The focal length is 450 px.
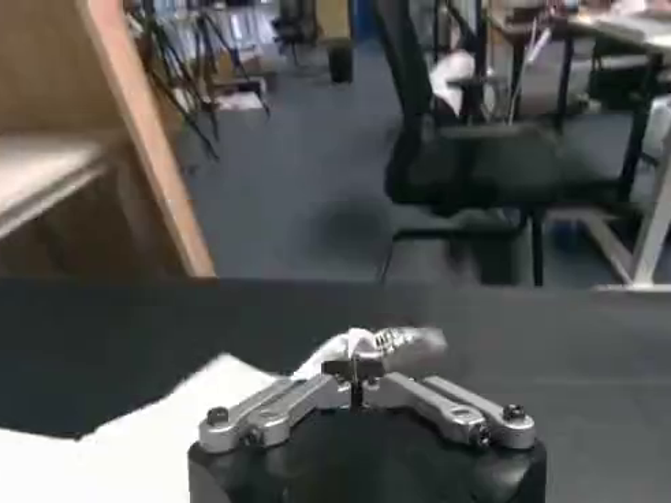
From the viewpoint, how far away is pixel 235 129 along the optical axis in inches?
155.88

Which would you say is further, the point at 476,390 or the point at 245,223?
the point at 245,223

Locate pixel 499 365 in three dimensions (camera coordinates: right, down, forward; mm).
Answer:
(113, 79, 307)

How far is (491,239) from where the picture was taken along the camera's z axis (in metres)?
2.027

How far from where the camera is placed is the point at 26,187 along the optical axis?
807 mm

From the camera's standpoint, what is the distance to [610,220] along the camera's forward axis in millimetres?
1985

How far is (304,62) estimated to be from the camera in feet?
19.396

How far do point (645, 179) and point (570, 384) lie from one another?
2.364m

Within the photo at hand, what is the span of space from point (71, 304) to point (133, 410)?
7.29 inches

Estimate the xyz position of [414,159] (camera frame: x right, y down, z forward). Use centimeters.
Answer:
(24.4, -28.4, 138.3)

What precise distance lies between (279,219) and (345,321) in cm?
209.9

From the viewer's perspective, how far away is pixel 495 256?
190.5cm

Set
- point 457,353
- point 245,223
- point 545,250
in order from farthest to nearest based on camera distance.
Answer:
point 245,223, point 545,250, point 457,353

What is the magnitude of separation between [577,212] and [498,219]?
35.3 cm

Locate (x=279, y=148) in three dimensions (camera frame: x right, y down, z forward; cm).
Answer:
(-42.9, -78.7, 341.7)

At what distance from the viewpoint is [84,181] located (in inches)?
36.99

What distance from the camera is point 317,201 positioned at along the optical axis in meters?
2.557

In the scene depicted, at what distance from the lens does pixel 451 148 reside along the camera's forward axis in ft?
4.236

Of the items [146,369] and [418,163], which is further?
[418,163]

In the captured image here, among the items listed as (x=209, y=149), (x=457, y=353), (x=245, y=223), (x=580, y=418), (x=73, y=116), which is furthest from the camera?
(x=209, y=149)

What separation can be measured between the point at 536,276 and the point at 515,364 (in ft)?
4.661

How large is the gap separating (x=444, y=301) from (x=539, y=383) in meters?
0.103

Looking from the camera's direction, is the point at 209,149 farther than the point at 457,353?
Yes
